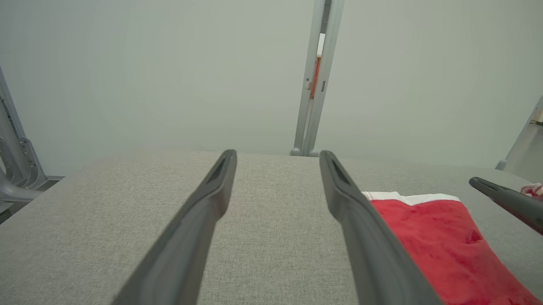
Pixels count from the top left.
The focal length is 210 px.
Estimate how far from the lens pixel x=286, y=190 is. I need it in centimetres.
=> approximately 34.9 centimeters
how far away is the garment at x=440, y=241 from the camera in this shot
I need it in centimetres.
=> approximately 21.9 centimeters
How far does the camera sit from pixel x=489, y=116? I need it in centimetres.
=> approximately 80.5 centimeters
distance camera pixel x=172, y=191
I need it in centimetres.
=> approximately 32.6 centimeters
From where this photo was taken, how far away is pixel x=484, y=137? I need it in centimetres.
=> approximately 84.9 centimeters
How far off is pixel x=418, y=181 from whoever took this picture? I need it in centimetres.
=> approximately 42.2 centimeters
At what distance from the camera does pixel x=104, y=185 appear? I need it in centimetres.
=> approximately 33.4 centimeters
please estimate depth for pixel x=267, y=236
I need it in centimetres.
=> approximately 26.4 centimeters
